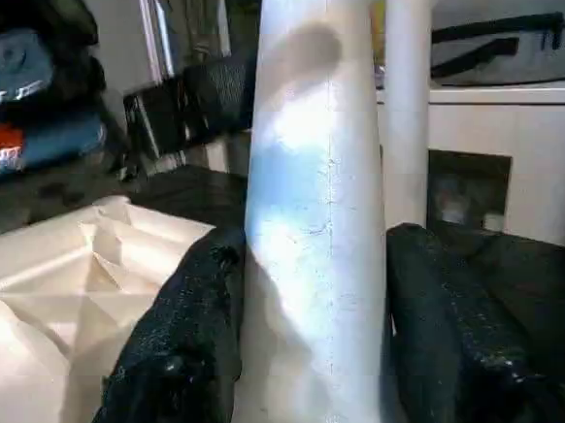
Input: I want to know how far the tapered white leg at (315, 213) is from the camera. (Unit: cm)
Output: 9.4 cm
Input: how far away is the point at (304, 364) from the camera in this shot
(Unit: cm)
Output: 8.3 cm
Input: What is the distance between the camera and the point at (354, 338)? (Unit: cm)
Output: 8.5 cm
